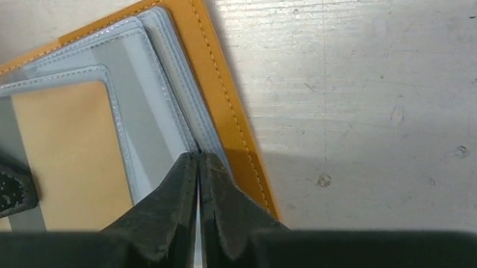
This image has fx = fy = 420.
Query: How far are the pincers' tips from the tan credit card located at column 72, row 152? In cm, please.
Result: 4.9 centimeters
